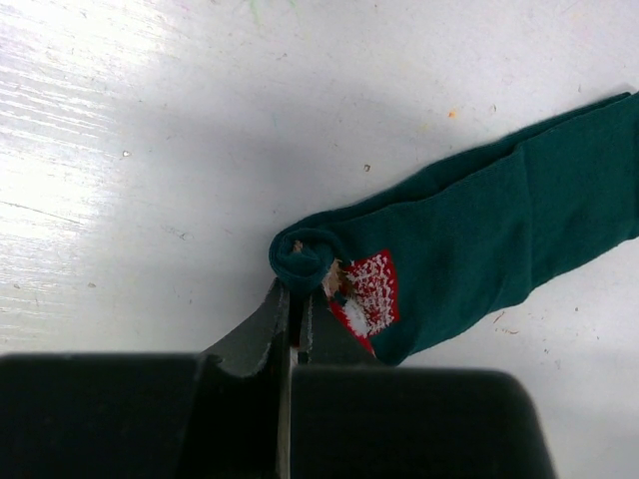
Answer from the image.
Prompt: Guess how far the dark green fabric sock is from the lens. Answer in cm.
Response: 17.6

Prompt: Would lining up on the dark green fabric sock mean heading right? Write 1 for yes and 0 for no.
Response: 1

